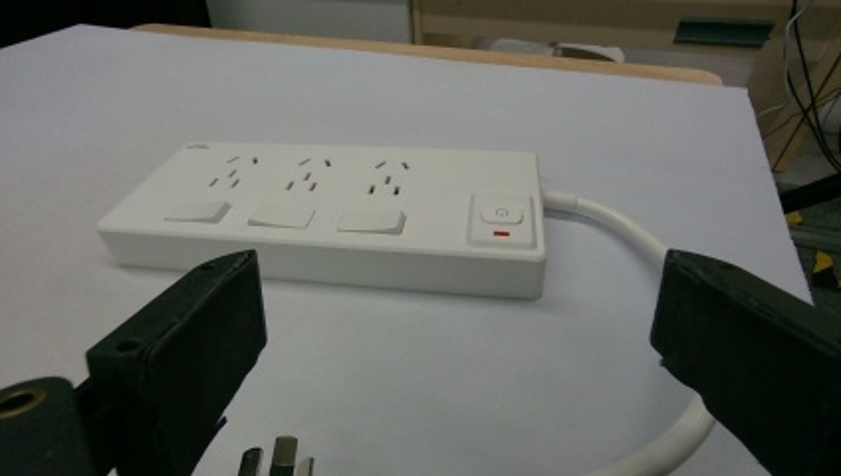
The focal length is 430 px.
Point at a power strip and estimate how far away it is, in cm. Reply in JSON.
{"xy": [381, 217], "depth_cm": 19.7}
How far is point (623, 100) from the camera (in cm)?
33.3
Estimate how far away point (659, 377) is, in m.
0.159
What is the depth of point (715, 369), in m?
0.077
